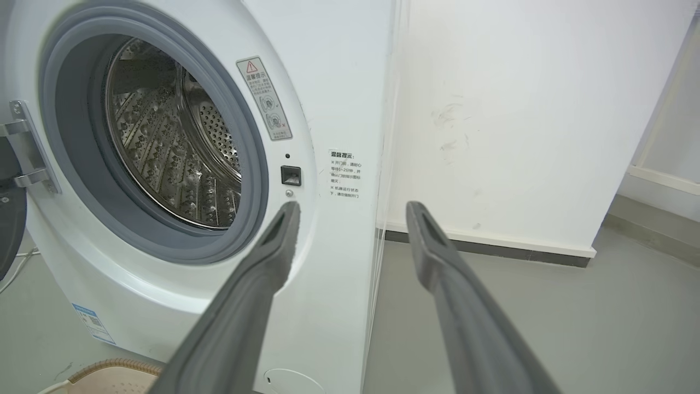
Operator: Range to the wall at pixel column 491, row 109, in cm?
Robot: 75.0
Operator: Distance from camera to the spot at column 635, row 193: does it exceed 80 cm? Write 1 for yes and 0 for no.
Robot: 1
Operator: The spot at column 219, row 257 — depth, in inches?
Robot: 14.9
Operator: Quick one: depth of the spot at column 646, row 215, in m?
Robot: 1.050
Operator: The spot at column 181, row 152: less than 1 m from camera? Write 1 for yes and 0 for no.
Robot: 1
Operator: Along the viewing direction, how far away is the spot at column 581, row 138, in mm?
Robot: 724
